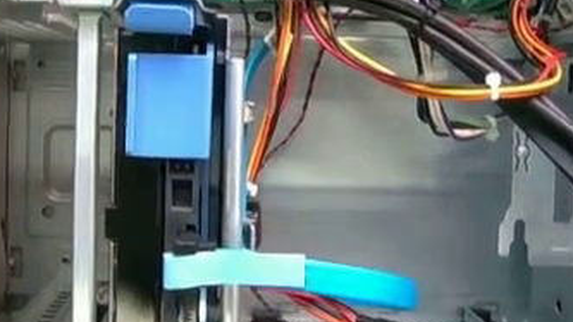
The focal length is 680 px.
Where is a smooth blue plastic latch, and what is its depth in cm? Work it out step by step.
Location: (169, 85)
Edge pixels: (170, 54), (170, 157)
Span in pixels = 157 − 54 = 103 px
Actual span ≈ 2.6 cm
Distance from the camera = focal length × actual span / span in pixels = 680 × 2.6 / 103 = 17.2 cm
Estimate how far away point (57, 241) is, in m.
0.32
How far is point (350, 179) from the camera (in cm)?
33.5
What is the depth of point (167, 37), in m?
0.18
